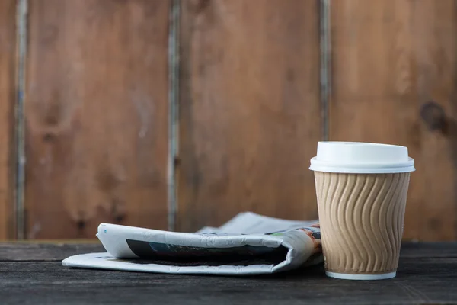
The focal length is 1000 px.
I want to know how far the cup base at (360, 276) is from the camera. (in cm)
80.1 centimetres
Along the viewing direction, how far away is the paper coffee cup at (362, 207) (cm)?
79.7 centimetres
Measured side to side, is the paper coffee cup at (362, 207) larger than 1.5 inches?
Yes
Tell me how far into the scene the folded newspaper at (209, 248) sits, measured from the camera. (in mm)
824 millimetres
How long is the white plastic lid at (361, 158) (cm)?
8.0 centimetres
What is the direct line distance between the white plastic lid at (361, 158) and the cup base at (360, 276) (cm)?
9.4 centimetres
